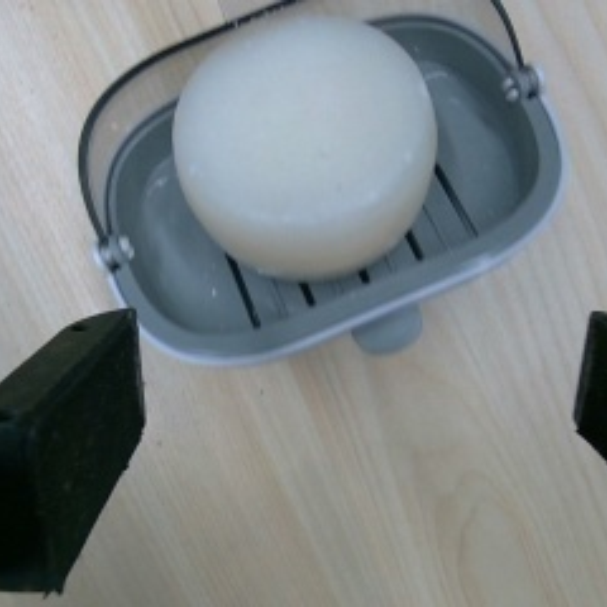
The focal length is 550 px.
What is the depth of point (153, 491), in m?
0.207
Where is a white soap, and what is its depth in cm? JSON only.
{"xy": [304, 130], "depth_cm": 15.0}
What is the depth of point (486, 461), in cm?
21.6
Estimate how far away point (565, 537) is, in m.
0.223
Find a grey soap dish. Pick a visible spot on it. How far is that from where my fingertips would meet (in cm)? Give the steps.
Where the fingertips would meet: at (353, 335), depth ≈ 11.2 cm
Grey soap dish: at (223, 314), depth ≈ 19.6 cm
Ahead = object depth - fingertip depth = 19.6 - 11.2 = 8.4 cm
Right of the fingertips ≈ -4.0 cm
Down from the fingertips ≈ -0.2 cm
Distance = sqrt(ahead^2 + right^2 + down^2) = sqrt(8.4^2 + (-4.0)^2 + (-0.2)^2) = 9.3 cm
